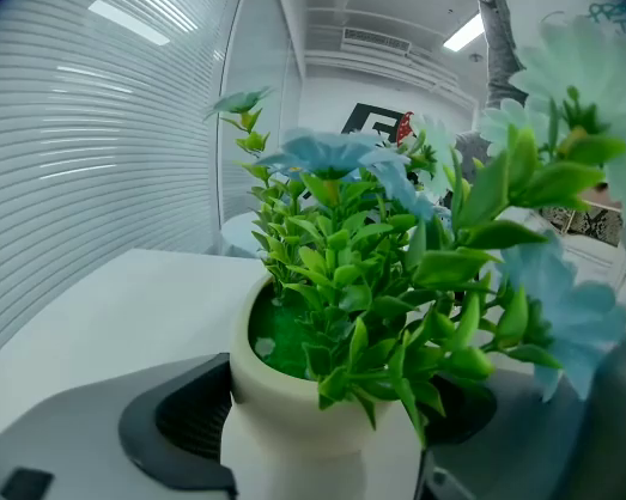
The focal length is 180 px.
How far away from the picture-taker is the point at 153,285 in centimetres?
21.9

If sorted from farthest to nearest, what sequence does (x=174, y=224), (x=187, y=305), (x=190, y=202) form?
(x=190, y=202), (x=174, y=224), (x=187, y=305)

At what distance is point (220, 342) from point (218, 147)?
841mm

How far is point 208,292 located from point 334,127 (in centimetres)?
305.9

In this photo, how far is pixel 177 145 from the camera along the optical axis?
0.49m

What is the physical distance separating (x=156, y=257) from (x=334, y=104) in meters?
3.17

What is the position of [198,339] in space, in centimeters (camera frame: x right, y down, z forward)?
(-11.7, 8.8, 15.3)

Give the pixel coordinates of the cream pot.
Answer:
(296,409)

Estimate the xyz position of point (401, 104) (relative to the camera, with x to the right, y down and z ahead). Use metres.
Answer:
(1.383, -2.364, 2.313)

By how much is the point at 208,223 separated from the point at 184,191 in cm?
20.7

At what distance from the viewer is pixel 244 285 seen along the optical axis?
252 mm

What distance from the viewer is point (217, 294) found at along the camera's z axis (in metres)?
0.22

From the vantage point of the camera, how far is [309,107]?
2415 mm

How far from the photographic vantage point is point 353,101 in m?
2.39

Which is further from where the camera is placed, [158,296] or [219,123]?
[219,123]

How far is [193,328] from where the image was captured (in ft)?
0.54

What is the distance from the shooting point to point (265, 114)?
1.13 meters
